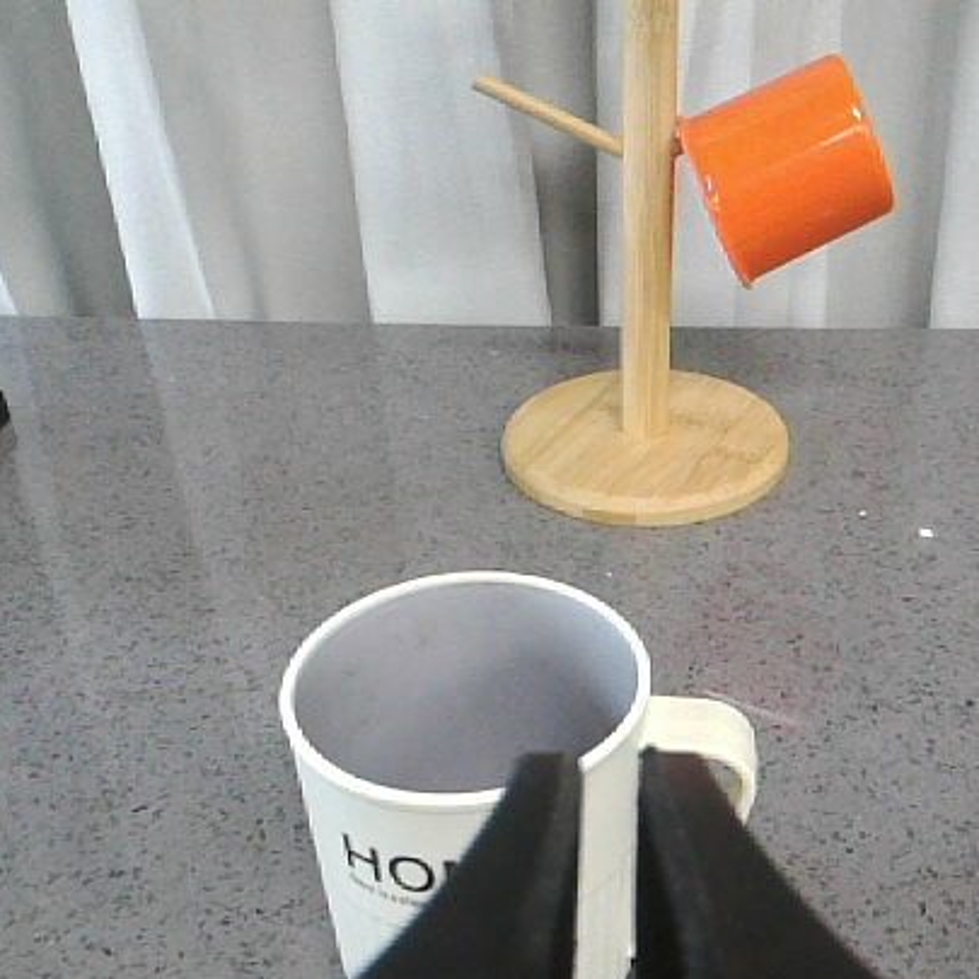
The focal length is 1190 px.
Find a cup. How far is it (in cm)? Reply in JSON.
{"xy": [414, 699], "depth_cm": 31.5}
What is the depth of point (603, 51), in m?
0.61
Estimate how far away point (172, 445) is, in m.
0.56
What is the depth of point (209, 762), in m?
0.39
